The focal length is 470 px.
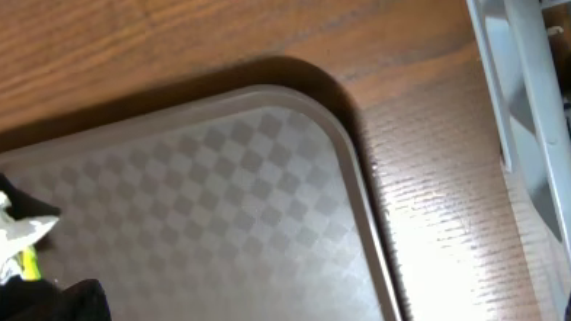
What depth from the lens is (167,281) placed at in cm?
32.5

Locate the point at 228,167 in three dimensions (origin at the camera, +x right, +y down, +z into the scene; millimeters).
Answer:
(-33, 4, 285)

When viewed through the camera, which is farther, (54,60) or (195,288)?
(195,288)

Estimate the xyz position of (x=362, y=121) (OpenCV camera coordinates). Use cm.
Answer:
(4.3, -2.2, 25.6)

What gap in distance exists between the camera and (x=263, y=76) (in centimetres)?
26.3

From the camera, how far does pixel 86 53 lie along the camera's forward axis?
0.946 feet

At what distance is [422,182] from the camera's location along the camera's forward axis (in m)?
0.258

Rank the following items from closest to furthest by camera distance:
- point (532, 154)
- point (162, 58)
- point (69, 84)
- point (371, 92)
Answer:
point (532, 154), point (371, 92), point (162, 58), point (69, 84)

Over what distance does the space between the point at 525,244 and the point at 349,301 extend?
0.109m

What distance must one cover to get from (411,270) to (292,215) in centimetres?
7.8

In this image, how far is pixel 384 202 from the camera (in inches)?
10.55

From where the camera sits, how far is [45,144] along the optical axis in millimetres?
311

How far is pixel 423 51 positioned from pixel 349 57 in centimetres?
3.9

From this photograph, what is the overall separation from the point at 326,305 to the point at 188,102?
0.151 m

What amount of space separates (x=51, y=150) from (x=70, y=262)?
0.083m

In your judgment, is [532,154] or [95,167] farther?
[95,167]

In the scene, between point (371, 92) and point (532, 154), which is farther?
point (371, 92)

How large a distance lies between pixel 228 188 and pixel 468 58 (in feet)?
0.509

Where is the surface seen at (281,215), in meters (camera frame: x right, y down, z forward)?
(-0.002, 0.033, 0.286)

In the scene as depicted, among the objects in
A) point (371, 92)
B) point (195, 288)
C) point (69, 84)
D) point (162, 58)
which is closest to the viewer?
point (371, 92)

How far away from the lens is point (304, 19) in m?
0.247

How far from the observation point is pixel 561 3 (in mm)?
197

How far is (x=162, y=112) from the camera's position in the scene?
0.280 m
